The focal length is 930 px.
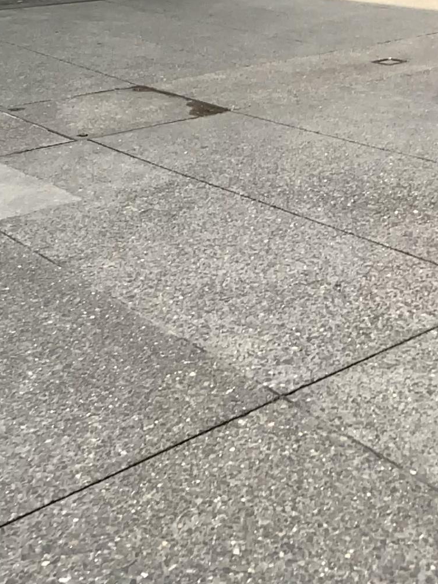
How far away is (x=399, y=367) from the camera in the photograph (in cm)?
289

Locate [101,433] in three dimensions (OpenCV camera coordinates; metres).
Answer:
(-0.33, 0.39, 2.69)

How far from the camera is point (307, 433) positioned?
2.60 metres

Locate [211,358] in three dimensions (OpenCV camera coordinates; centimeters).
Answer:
(-2, 21, 305)

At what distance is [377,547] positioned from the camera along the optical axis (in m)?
2.15

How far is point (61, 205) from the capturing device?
4577 millimetres

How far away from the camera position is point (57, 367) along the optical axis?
306 centimetres

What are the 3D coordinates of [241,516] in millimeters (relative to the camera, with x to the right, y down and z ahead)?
(56, 539, 2303)

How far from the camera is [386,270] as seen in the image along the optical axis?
11.7 feet

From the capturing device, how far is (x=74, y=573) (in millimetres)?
2164

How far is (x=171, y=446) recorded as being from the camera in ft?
8.54

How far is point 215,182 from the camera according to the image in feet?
15.5
